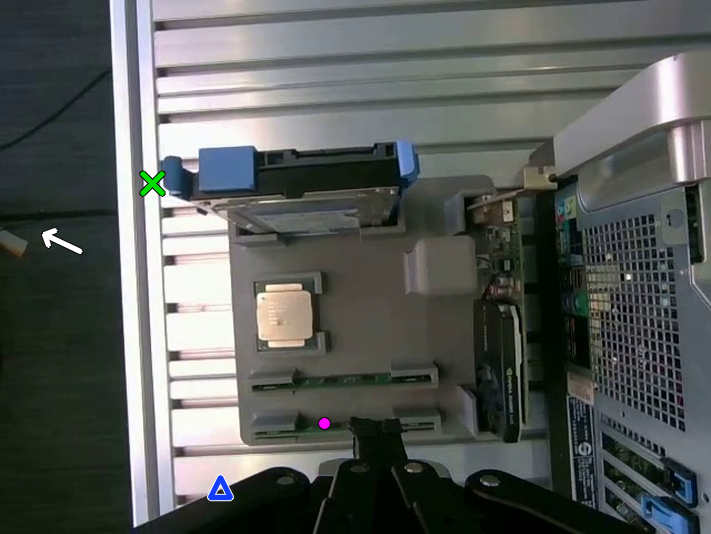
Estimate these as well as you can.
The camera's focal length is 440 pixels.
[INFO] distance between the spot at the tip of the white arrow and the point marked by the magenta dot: 126 centimetres
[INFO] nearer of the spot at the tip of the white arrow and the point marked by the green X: the point marked by the green X
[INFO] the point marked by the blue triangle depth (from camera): 37 centimetres
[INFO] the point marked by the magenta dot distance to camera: 35 centimetres
